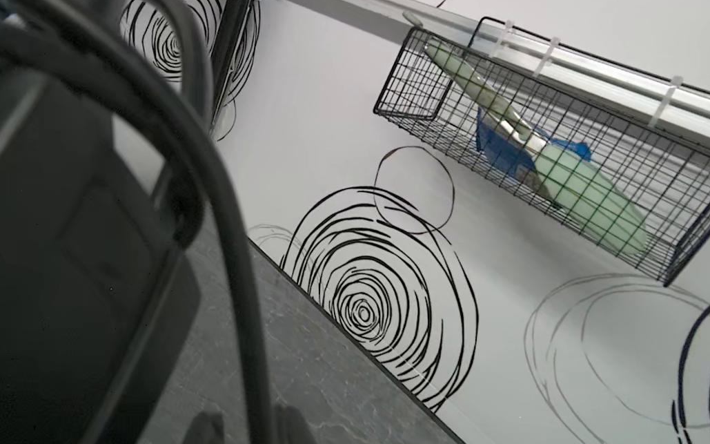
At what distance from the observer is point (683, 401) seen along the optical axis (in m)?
0.57

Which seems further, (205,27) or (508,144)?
(205,27)

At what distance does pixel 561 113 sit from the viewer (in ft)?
1.82

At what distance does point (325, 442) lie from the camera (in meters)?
0.52

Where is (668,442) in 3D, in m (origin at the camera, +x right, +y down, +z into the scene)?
(0.296, 0.197, 0.575)

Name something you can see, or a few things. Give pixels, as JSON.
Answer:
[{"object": "thin black cable", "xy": [237, 256]}]

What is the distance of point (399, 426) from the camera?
603mm

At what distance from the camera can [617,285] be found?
22.98 inches

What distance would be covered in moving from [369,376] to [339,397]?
0.07 metres

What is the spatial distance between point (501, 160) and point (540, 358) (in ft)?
0.82

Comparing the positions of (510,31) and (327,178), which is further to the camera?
(327,178)

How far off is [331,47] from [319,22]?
0.167 feet

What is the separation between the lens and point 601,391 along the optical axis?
601 mm

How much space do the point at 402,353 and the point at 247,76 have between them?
51.9 cm

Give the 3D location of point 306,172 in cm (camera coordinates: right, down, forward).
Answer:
(-8.7, -8.0, 78.2)

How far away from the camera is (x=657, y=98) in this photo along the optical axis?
50.7 cm

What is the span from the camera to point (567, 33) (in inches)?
22.13

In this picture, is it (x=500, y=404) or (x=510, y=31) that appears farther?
(x=500, y=404)
